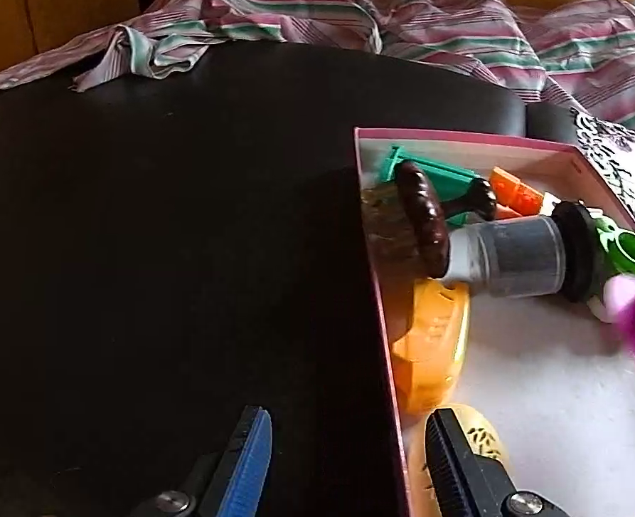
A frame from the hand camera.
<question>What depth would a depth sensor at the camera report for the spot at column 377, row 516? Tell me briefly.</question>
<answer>From the viewpoint of this photo, the spot at column 377, row 516 is 15.9 cm away.</answer>
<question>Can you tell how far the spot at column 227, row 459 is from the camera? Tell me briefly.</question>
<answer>From the lens, the spot at column 227, row 459 is about 9.0 cm away.</answer>
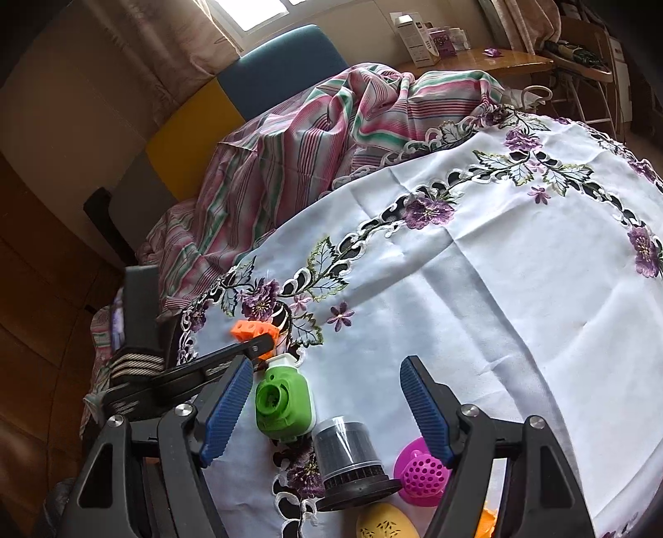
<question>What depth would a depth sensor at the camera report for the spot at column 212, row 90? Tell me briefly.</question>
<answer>From the viewpoint of this photo, the spot at column 212, row 90 is 59.0 cm away.</answer>
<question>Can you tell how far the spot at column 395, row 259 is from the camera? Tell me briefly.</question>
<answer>From the lens, the spot at column 395, row 259 is about 25.4 cm away.</answer>
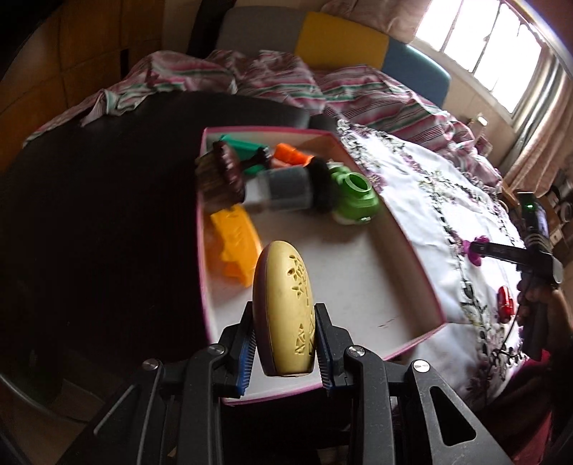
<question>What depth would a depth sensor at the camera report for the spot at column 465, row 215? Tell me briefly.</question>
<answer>From the viewpoint of this photo, the spot at column 465, row 215 is 36.4 cm away.</answer>
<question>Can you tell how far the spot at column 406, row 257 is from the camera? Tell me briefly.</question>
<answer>From the lens, the spot at column 406, row 257 is about 20.0 cm away.</answer>
